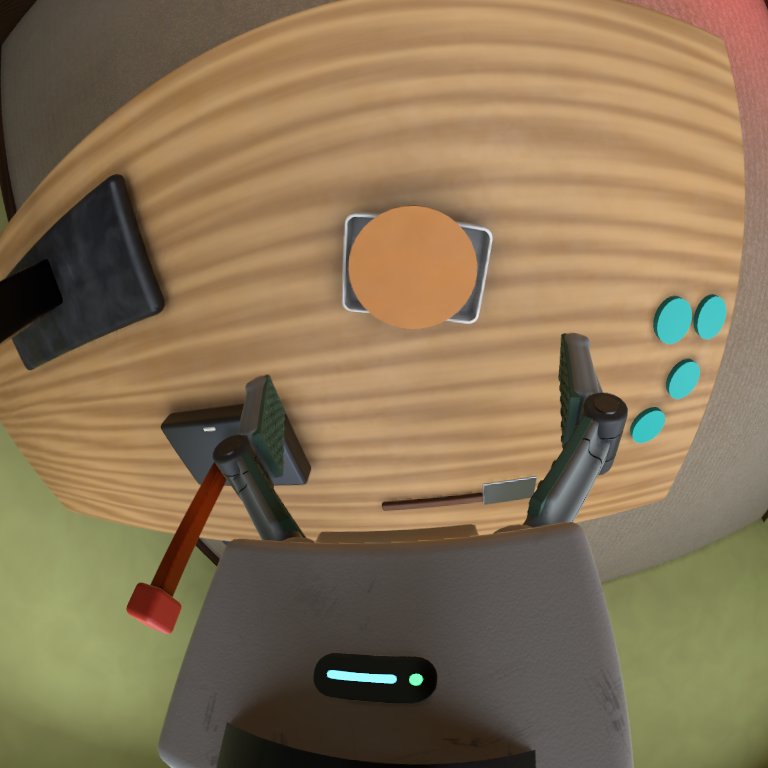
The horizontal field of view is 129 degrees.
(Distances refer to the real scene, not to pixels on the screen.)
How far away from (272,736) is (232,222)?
15.86 inches

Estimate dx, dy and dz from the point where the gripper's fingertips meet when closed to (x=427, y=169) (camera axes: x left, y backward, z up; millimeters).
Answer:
(-28, -127, 204)

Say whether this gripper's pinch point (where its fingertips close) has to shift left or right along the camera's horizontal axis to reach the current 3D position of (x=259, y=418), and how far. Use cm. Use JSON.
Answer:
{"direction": "left", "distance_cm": 6.4}

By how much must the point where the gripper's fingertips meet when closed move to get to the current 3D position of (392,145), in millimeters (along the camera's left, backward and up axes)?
(6, -115, 226)

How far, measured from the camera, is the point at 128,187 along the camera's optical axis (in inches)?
11.49

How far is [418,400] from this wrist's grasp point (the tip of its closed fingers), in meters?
0.28

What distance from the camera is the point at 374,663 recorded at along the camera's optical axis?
4.0 cm

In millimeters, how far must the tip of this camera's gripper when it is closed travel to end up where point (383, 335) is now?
236

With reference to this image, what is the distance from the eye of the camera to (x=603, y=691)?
27mm

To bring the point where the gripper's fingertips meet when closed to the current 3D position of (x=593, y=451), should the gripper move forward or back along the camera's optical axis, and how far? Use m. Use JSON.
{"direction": "back", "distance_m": 0.070}

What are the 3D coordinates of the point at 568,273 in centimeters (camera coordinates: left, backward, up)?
(-20.4, -32.6, 12.2)

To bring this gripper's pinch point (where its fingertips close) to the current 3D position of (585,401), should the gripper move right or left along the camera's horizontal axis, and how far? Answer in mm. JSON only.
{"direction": "right", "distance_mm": 52}

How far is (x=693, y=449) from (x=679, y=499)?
0.56 metres

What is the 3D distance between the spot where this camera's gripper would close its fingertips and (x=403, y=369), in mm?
253

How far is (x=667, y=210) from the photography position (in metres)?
0.26

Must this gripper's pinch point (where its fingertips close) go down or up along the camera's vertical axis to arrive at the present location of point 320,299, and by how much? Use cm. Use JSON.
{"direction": "up", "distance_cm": 9.0}

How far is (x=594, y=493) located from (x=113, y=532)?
2.38m

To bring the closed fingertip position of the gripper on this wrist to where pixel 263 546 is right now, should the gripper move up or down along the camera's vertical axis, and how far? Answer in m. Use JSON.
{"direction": "down", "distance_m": 0.038}

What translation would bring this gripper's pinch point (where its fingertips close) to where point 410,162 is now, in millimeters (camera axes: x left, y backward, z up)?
(-12, -124, 210)

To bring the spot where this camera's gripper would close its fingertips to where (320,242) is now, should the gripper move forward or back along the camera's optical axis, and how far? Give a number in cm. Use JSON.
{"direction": "forward", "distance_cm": 17.5}
